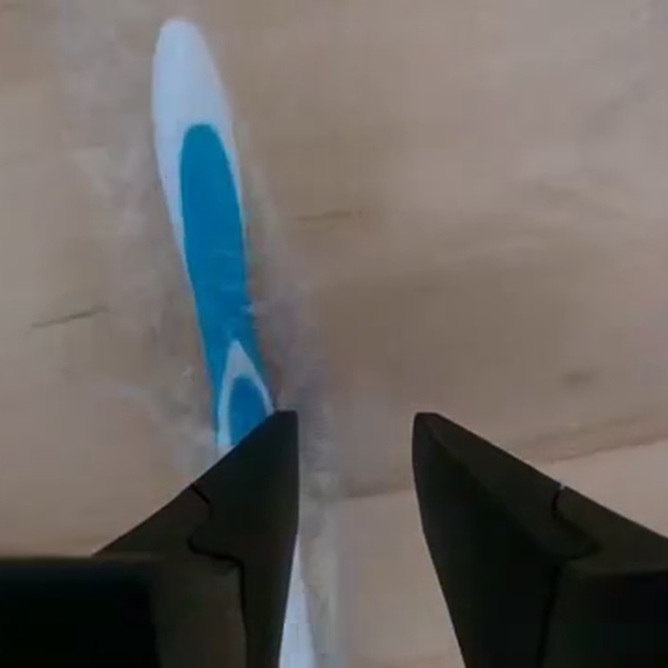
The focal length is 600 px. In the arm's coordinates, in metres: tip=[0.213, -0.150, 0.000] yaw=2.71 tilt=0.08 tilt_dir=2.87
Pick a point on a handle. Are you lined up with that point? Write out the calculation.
Handle: pixel (238, 401)
Where the gripper would land: (345, 401)
Gap right in the picture ≈ -0.022 m
Gap up in the picture ≈ 0.001 m
Picture right, in the arm's axes = (cos(yaw), sin(yaw)) = (cos(2.71), sin(2.71)) = (-0.908, 0.418)
Picture up, in the arm's axes = (-sin(yaw), cos(yaw)) = (-0.418, -0.908)
Move = gap right × picture right + gap up × picture up = -0.022 × (-0.908, 0.418) + 0.001 × (-0.418, -0.908) = (0.020, -0.010) m
Target = tip + move = (0.213, -0.150) + (0.020, -0.010) = (0.233, -0.160) m
Distance to move = √(0.020² + (-0.010)²) = 0.022 m
Lined up (within 0.02 m)? 0.022 ≥ 0.02, so no
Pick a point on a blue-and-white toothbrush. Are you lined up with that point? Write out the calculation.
Blue-and-white toothbrush: pixel (206, 221)
Where the gripper would land: (345, 401)
Gap right in the picture ≈ -0.027 m
Gap up in the picture ≈ 0.038 m
Picture right, in the arm's axes = (cos(yaw), sin(yaw)) = (cos(2.71), sin(2.71)) = (-0.908, 0.418)
Picture up, in the arm's axes = (-sin(yaw), cos(yaw)) = (-0.418, -0.908)
Move = gap right × picture right + gap up × picture up = -0.027 × (-0.908, 0.418) + 0.038 × (-0.418, -0.908) = (0.009, -0.046) m
Target = tip + move = (0.213, -0.150) + (0.009, -0.046) = (0.222, -0.196) m
Distance to move = √(0.009² + (-0.046)²) = 0.047 m
Lined up (within 0.02 m)? 0.047 ≥ 0.02, so no
